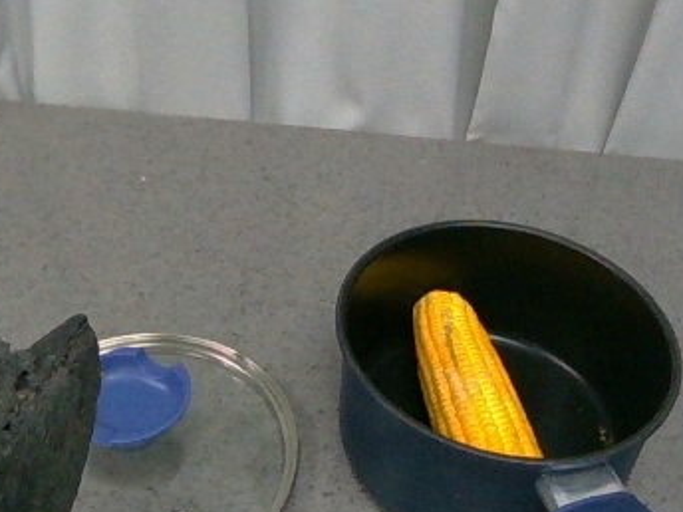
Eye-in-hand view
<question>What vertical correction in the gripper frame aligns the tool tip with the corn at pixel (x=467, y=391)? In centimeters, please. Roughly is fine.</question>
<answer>Down 20 cm</answer>
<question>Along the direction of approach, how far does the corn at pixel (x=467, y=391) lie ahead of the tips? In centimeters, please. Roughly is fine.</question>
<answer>21 cm</answer>
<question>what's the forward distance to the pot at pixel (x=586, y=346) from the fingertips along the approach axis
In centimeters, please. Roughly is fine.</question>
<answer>27 cm</answer>
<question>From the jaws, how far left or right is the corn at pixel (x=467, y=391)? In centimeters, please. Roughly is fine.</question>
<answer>Right 5 cm</answer>
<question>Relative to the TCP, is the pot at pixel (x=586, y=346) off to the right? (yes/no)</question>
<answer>Yes</answer>
